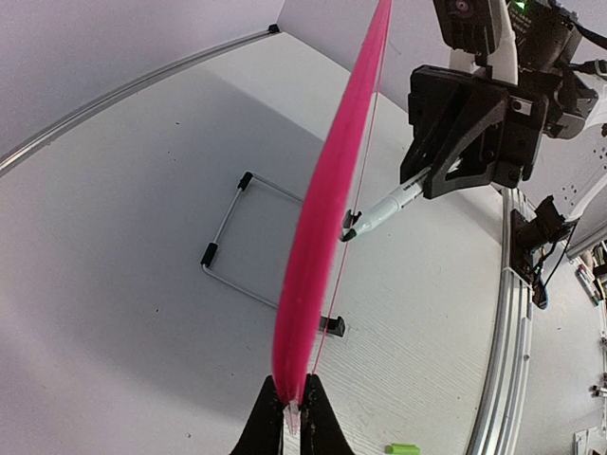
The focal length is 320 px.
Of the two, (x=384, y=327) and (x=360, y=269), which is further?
(x=360, y=269)

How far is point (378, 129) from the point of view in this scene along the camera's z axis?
0.63 m

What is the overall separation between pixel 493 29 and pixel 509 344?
0.50m

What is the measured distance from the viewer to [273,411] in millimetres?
70

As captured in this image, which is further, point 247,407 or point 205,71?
point 205,71

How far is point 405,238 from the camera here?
0.48 meters

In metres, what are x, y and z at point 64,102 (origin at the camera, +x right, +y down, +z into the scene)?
(-0.336, -0.172, 0.363)

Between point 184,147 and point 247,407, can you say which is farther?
point 184,147

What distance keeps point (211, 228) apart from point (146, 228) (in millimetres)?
77

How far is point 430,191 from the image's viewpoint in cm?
16.0

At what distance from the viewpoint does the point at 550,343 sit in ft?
1.59

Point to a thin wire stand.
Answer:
(226,216)

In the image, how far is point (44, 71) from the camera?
0.30 meters

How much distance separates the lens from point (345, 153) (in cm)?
6.7

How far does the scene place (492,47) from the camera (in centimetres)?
14.3

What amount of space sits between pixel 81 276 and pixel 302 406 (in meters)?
0.31

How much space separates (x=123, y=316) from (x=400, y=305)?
13.41 inches

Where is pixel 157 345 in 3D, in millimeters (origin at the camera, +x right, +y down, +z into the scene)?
(-134, 121, 281)
